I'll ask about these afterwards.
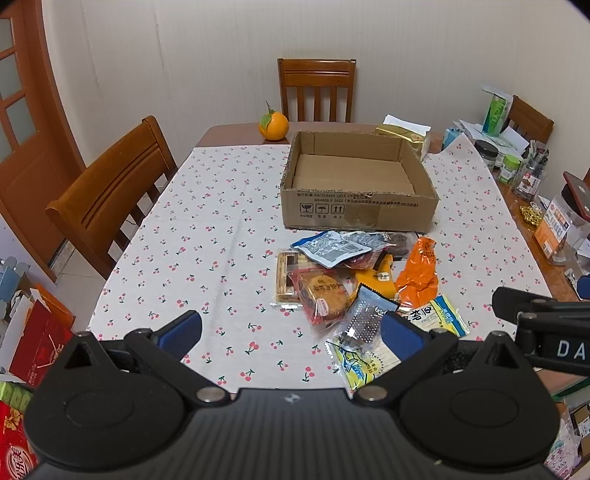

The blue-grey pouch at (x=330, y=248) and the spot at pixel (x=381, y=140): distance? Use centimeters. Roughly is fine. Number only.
34
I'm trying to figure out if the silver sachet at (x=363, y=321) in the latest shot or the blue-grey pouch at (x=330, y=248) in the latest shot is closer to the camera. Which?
silver sachet
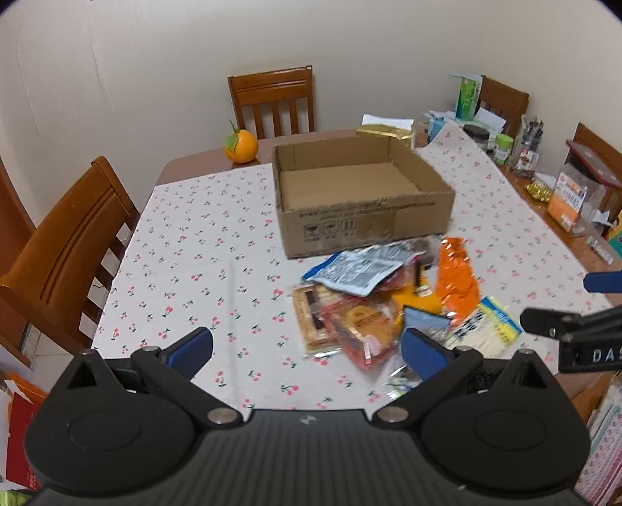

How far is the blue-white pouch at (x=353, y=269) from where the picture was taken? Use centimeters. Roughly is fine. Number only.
34
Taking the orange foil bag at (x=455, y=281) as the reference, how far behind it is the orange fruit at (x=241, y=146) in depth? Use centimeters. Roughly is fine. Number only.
28
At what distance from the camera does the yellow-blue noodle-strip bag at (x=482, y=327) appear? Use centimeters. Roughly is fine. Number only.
28
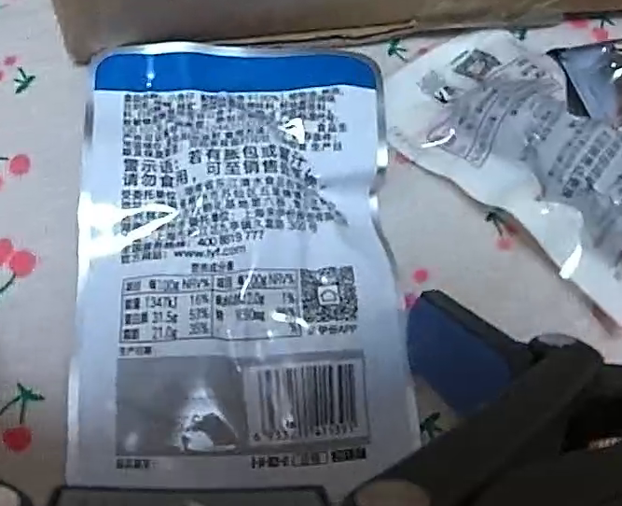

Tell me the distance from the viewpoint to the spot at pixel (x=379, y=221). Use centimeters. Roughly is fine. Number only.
17
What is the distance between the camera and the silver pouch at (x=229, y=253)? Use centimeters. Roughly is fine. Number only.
16
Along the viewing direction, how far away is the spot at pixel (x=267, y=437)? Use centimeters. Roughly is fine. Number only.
15
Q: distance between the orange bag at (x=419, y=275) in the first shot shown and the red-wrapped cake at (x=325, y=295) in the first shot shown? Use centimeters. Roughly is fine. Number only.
14
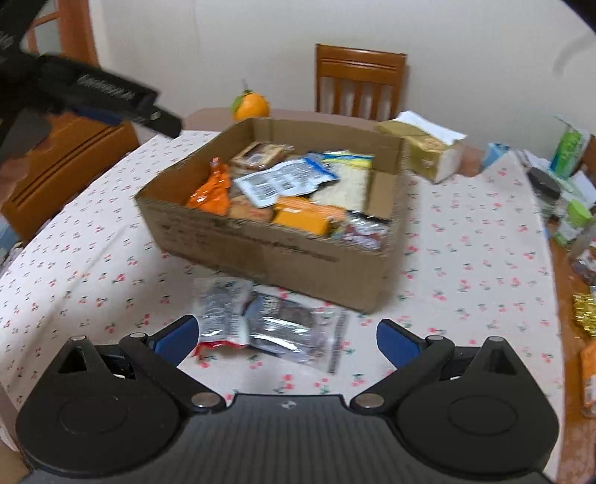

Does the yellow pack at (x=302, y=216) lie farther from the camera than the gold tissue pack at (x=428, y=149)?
no
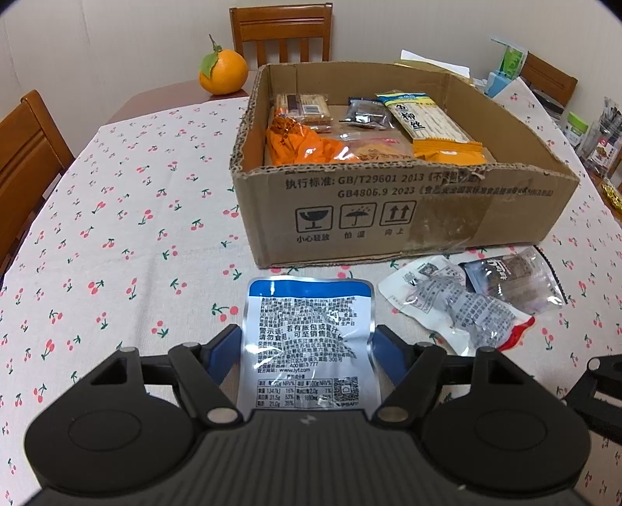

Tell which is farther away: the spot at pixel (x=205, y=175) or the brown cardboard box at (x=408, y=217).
spot at pixel (x=205, y=175)
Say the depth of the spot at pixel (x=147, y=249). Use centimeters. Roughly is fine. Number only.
20
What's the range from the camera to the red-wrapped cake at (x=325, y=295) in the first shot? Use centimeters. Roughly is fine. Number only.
32
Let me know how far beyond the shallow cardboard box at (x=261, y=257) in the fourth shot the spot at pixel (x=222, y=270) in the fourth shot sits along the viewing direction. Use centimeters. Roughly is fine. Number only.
4
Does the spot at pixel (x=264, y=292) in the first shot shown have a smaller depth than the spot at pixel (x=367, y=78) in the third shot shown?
no
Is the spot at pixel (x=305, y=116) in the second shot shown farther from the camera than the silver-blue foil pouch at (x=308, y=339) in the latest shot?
yes
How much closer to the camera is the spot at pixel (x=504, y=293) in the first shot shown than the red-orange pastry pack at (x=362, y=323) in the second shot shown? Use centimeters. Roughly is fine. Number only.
15
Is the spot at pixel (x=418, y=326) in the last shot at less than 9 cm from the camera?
no
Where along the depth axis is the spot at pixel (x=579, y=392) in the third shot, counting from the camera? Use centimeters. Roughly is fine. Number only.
9
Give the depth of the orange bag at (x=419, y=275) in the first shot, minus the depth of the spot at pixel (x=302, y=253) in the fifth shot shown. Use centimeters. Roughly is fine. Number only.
18
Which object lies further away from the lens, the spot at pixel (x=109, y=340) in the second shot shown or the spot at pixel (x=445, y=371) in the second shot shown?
spot at pixel (x=109, y=340) in the second shot shown
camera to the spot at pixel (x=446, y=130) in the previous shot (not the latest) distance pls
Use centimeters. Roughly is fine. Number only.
40
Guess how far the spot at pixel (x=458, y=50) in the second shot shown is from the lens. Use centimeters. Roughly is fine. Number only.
111
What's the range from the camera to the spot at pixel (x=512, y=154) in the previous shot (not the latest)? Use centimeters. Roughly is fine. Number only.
31
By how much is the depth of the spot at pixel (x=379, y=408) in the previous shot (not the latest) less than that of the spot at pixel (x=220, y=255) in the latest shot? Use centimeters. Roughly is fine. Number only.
14
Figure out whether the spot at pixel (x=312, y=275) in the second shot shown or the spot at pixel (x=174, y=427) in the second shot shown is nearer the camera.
spot at pixel (x=174, y=427) in the second shot shown
